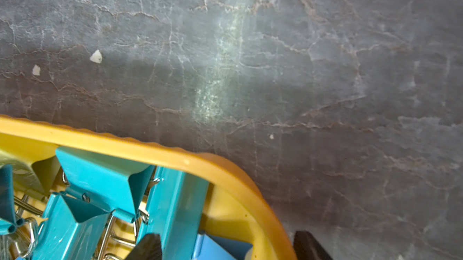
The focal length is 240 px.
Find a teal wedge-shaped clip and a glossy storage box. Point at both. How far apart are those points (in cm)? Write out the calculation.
Teal wedge-shaped clip: pixel (110, 181), depth ~ 12.6 cm
Glossy storage box: pixel (238, 217), depth ~ 14.0 cm
Offset across the image ~ 7.4 cm
Depth offset = 14.0 - 12.6 = 1.4 cm
Total distance = sqrt(offset across the image**2 + depth offset**2) = sqrt(7.4**2 + 1.4**2) = 7.5 cm
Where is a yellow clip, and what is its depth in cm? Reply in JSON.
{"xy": [29, 154], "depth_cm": 14.0}
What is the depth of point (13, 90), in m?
0.174
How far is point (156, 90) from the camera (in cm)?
15.7
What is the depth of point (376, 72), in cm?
13.6
